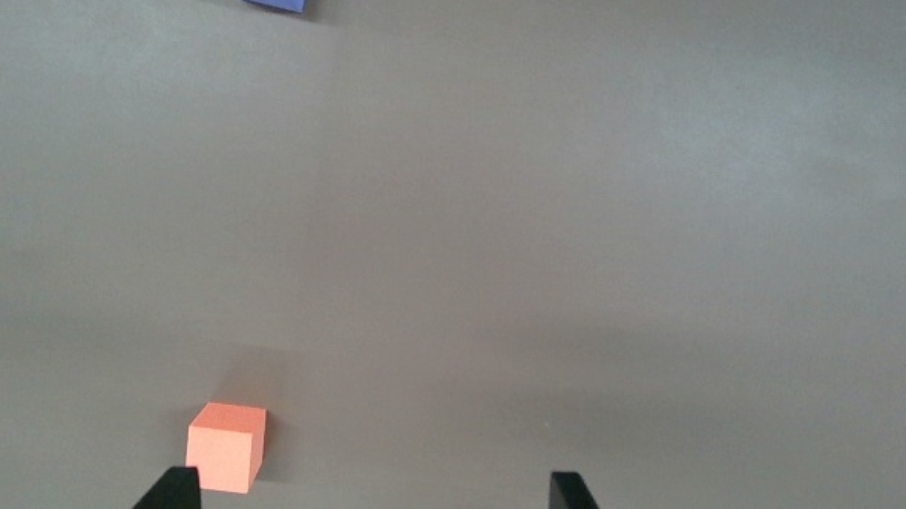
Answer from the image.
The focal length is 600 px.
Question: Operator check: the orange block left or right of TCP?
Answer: Left, that's it.

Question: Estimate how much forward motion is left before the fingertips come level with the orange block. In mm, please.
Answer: Still 379 mm.

